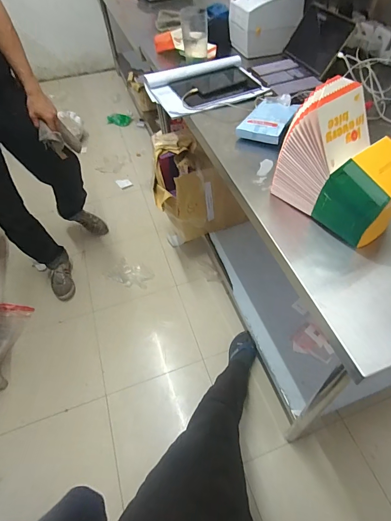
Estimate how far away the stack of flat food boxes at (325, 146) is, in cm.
57.5
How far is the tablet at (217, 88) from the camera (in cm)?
95.5
